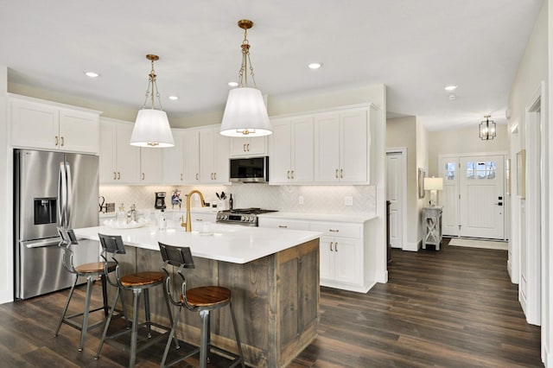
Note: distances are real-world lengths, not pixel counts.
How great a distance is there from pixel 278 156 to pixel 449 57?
2.55m

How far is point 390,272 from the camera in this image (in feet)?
16.9

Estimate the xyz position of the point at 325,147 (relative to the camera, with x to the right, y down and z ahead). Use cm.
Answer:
(69, -52, 471)

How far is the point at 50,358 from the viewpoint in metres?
2.66

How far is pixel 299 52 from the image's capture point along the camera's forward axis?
11.6 feet

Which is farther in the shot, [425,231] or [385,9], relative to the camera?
[425,231]

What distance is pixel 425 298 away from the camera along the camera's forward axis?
13.1ft

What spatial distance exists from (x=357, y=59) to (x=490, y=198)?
6.27 meters

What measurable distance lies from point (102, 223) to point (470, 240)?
307 inches

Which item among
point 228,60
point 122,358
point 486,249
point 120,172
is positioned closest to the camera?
point 122,358

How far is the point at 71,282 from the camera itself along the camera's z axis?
4453mm

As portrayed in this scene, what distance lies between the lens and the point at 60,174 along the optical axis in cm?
433

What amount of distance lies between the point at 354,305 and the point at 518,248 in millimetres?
2326

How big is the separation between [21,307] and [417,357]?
13.6 ft

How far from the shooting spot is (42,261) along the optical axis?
4.19m

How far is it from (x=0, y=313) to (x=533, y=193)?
5646 mm

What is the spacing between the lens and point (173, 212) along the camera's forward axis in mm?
6082

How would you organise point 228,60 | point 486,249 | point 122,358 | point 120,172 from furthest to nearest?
point 486,249 → point 120,172 → point 228,60 → point 122,358

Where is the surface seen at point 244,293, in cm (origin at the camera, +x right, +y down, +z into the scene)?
(-25, 84, 258)

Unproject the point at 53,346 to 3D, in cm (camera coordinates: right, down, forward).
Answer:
(-191, 139, 286)

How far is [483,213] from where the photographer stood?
26.6 ft

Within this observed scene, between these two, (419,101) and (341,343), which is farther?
(419,101)

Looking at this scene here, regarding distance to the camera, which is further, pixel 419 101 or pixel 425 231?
pixel 425 231
